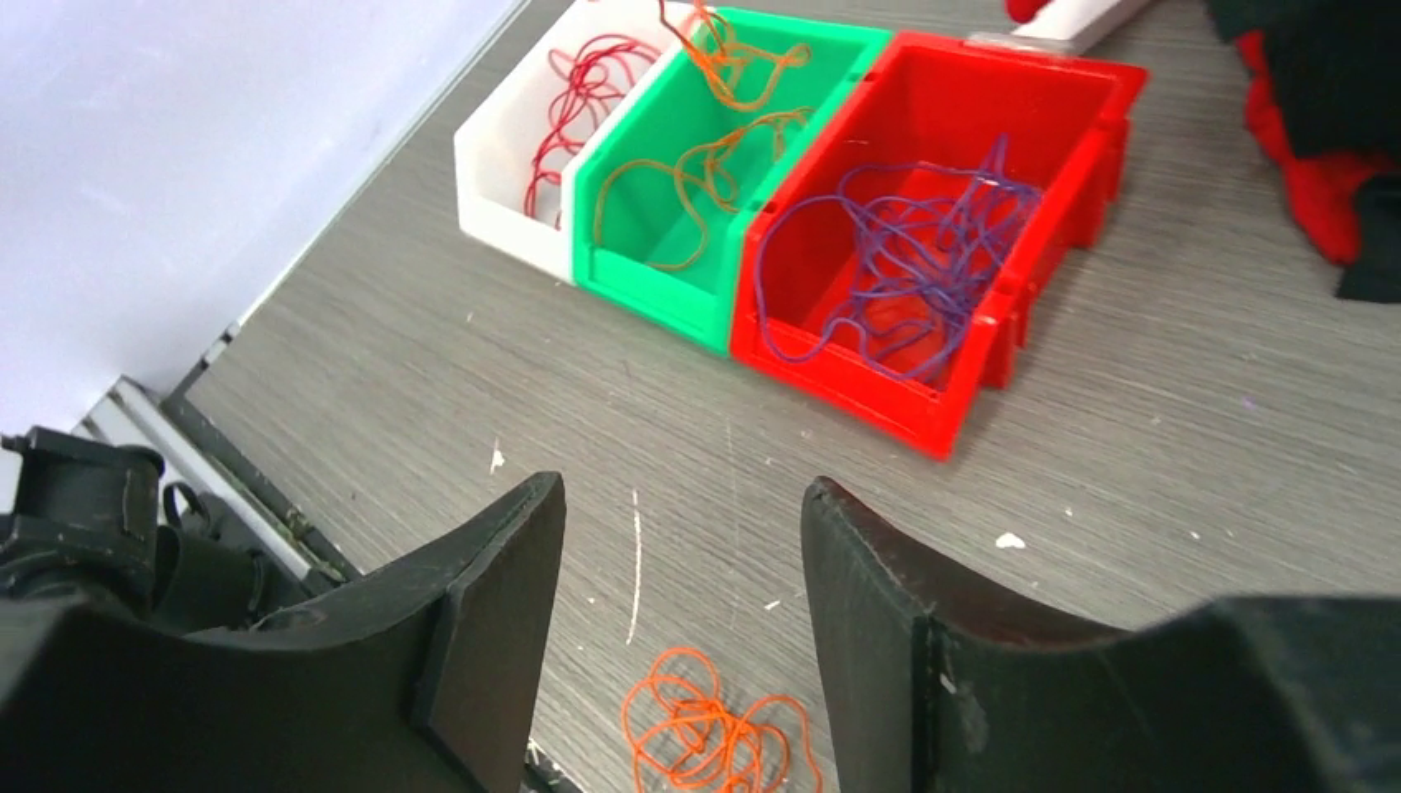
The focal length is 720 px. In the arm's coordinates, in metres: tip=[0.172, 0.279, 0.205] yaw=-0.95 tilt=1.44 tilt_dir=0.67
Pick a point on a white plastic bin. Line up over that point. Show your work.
White plastic bin: at (498, 139)
Spot straight below the gripper: (849, 672)
Offset right in the image: about -0.178 m
Offset up in the image: about 0.339 m
Image right, in the arm's axes = (cos(yaw), sin(yaw)) = (cos(-0.95), sin(-0.95)) = (0.582, -0.813)
Image up, in the arm's axes = (-sin(yaw), cos(yaw)) = (0.813, 0.582)
Move = offset right * image right + offset up * image up = -0.178 * (0.582, -0.813) + 0.339 * (0.813, 0.582) = (0.172, 0.342) m
Target = tip + move = (0.172, 0.279) + (0.172, 0.342) = (0.344, 0.621) m
Length of the move = sqrt(0.172^2 + 0.342^2) = 0.383 m
Lined up before moving (within 0.02 m)? 0.383 >= 0.02, so no
